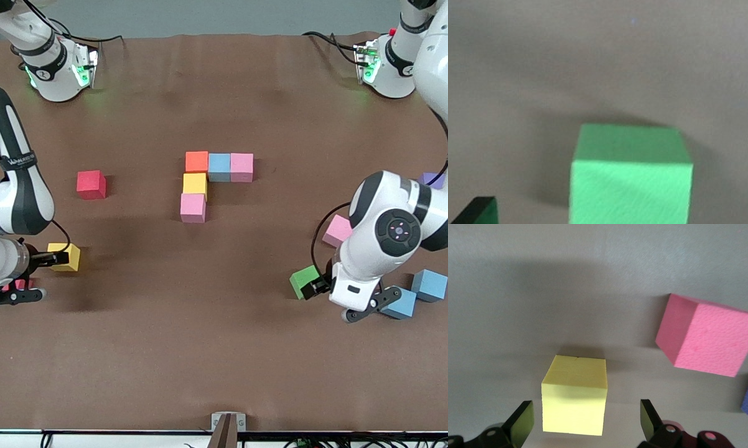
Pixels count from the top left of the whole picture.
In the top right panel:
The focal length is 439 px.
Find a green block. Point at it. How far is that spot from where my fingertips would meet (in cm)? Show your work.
Where the fingertips would meet: pixel (626, 223), depth ≈ 16.4 cm
Green block: pixel (630, 197), depth ≈ 21.8 cm
Forward = object depth - fingertip depth = 21.8 - 16.4 = 5.4 cm
Right of the fingertips ≈ -0.1 cm
Down from the fingertips ≈ 0.7 cm
Straight-line distance = √(forward² + right² + down²) = √(5.4² + (-0.1)² + 0.7²) = 5.4 cm
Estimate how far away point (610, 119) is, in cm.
27.5
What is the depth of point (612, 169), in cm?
21.6
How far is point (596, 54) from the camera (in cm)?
26.8
